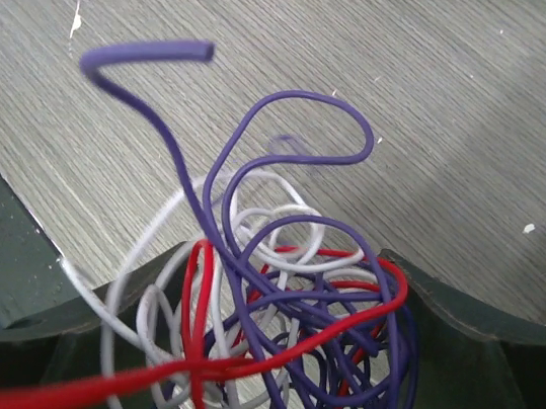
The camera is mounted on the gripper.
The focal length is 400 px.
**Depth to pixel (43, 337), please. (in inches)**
2.5 in.

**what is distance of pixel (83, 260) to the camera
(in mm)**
231 mm.

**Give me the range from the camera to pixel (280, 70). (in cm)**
21.3 cm.

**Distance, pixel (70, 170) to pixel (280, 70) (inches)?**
5.4 in.

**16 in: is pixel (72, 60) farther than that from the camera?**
No.

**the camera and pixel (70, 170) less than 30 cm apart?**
Yes.

